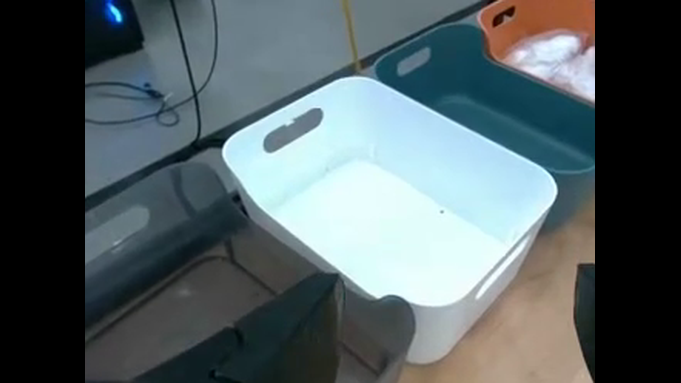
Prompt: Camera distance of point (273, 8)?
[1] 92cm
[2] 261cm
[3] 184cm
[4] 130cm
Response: [2]

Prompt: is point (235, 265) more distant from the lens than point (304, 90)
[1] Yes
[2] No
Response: [2]

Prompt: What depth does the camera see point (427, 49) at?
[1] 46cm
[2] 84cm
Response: [1]

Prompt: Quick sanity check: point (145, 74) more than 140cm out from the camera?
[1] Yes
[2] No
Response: [1]

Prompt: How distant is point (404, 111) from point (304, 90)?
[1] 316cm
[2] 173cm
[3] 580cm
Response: [2]

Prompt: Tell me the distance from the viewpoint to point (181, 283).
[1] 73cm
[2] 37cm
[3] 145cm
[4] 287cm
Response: [2]

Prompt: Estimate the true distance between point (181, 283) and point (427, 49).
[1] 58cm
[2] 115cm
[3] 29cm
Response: [3]

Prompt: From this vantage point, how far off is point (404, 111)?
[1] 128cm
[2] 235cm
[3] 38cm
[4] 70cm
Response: [3]

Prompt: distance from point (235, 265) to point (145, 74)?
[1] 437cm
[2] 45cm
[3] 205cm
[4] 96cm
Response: [3]

